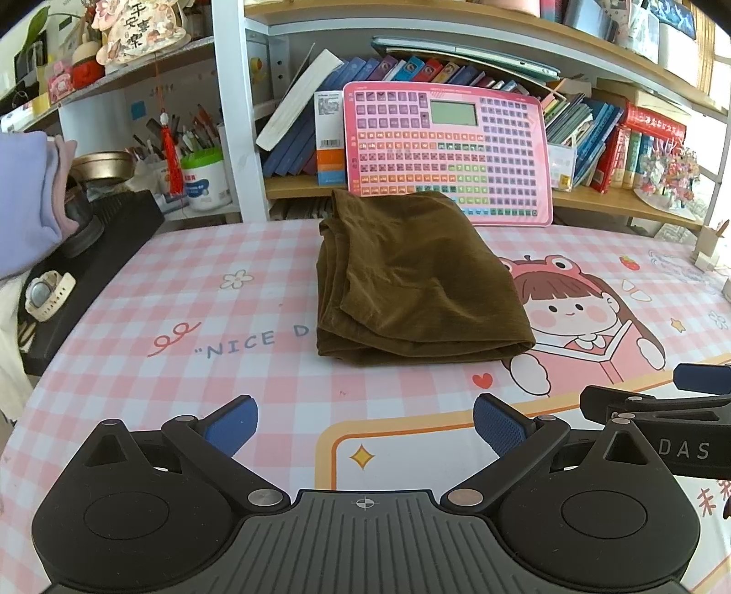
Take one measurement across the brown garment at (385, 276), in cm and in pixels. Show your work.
Actual size ≈ 16.2 cm
Edge pixels: (317, 277), (511, 276)
Size in pixels = √((511 - 317)² + (277 - 276)²) = 194 px
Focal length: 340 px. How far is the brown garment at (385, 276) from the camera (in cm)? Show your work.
Depth = focal length × actual size / size in pixels = 340 × 16.2 / 194 = 28.4 cm
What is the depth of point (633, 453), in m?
0.07
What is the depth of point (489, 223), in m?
0.45
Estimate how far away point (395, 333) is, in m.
0.24
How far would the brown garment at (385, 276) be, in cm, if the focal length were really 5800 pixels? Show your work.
Depth = focal length × actual size / size in pixels = 5800 × 16.2 / 194 = 484.3 cm
